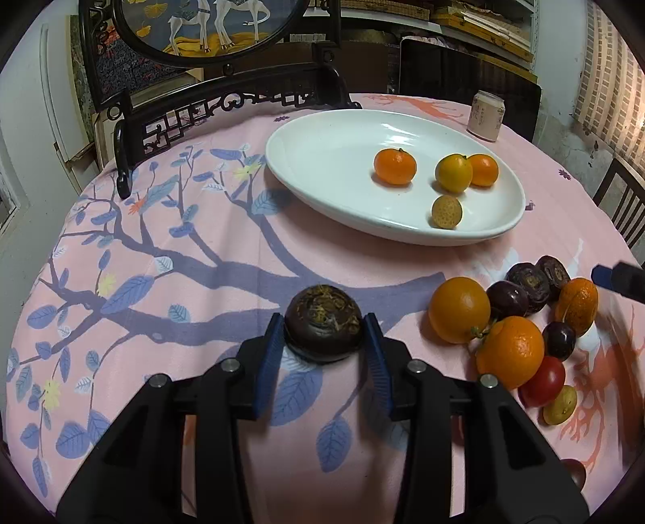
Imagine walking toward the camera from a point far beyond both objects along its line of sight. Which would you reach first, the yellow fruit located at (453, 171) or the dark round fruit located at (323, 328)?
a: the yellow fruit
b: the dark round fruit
a
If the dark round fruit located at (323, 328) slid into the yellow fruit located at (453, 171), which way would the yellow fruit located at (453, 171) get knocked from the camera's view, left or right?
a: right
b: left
a
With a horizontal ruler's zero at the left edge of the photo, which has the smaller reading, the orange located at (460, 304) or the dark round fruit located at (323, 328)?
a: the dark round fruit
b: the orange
a
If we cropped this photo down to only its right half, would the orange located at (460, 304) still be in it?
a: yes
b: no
a
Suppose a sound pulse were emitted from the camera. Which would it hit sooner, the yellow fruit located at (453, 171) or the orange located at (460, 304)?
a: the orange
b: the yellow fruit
a
